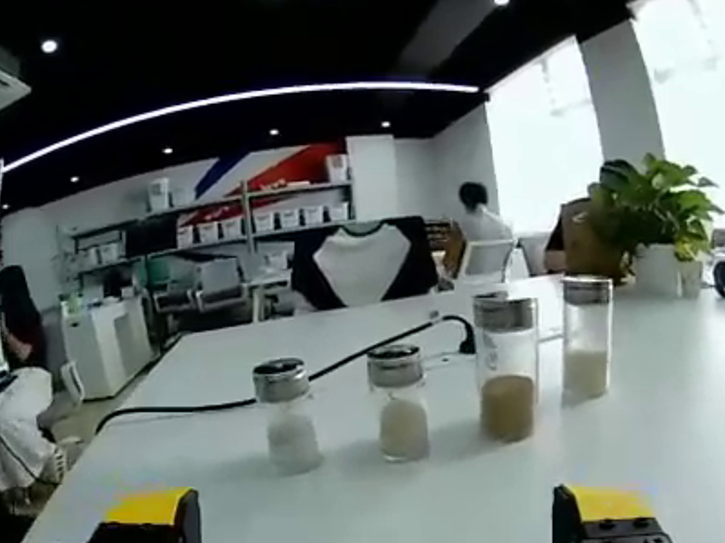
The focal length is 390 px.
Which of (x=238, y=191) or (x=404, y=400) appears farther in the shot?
(x=238, y=191)

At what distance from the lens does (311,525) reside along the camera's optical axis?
0.690 ft

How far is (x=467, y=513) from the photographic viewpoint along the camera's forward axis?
0.670 ft

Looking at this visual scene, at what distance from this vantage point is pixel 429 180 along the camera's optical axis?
543.1cm

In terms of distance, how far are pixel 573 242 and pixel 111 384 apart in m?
3.317

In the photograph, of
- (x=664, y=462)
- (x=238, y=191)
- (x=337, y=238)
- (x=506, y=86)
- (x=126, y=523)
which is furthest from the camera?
(x=238, y=191)

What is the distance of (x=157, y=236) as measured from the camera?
330.3 centimetres

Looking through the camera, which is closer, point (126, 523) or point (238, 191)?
point (126, 523)

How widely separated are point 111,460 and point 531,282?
1.168 metres

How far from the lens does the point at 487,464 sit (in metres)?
0.257

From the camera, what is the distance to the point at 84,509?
0.703 feet

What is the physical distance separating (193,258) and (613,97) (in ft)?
16.242

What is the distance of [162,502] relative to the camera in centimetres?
8.3

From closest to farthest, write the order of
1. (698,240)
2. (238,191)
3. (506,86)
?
1. (698,240)
2. (506,86)
3. (238,191)

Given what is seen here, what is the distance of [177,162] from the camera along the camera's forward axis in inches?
187.48

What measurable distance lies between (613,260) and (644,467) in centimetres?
86.2

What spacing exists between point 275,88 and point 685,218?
3.596m

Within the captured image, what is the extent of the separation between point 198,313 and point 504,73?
4.322 meters

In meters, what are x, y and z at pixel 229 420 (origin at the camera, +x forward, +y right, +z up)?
(0.394, -0.154, -0.165)

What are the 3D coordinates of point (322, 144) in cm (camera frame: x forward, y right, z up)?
(517.2, -56.8, 180.2)

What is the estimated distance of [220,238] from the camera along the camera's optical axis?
4767mm

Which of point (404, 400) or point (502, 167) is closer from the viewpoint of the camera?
point (404, 400)

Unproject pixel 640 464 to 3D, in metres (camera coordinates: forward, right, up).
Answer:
(0.204, 0.211, -0.138)
